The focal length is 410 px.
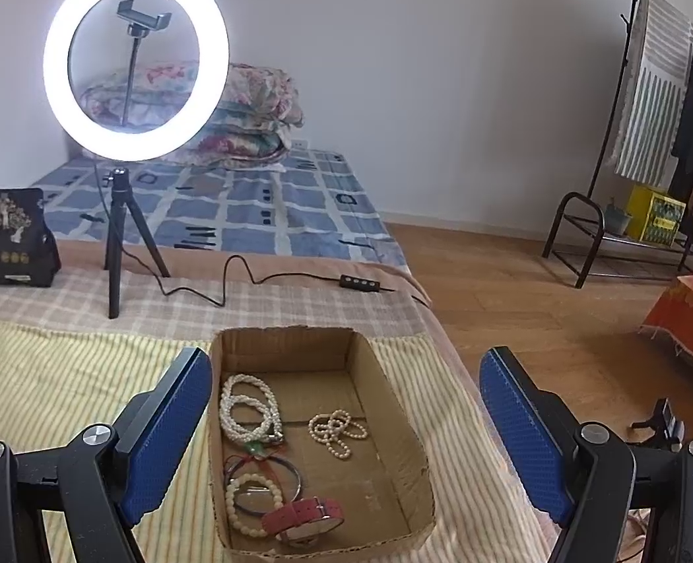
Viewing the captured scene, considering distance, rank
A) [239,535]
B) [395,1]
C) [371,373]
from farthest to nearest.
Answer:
[395,1], [371,373], [239,535]

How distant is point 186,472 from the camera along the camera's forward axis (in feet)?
1.079

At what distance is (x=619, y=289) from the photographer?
1.712 m

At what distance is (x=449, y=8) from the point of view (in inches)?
56.11

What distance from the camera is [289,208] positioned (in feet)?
3.291

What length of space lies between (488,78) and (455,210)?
26.44 inches

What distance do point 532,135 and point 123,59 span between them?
6.388 feet

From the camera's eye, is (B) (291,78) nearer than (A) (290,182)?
No

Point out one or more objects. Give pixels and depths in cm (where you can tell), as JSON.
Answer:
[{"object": "tripod", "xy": [136, 61]}, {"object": "striped yellow cloth", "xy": [24, 398], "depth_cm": 33.2}, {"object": "small pearl strand", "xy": [338, 431]}, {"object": "shallow cardboard box", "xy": [389, 400], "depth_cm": 39.4}, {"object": "cream bead bracelet", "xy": [249, 503]}, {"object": "white bead necklace", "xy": [249, 408]}]

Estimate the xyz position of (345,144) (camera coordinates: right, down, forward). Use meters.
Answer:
(-0.004, -0.599, 1.712)

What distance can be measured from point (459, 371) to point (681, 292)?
124.5 centimetres

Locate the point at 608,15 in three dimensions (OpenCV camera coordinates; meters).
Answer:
(1.391, -1.349, 1.456)

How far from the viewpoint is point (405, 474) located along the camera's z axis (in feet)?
1.136

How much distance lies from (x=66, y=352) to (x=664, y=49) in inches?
93.07

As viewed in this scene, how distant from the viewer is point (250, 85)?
1.084 metres

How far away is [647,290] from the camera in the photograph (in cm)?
177.6

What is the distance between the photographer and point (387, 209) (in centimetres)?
190.1

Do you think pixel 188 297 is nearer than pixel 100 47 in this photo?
Yes
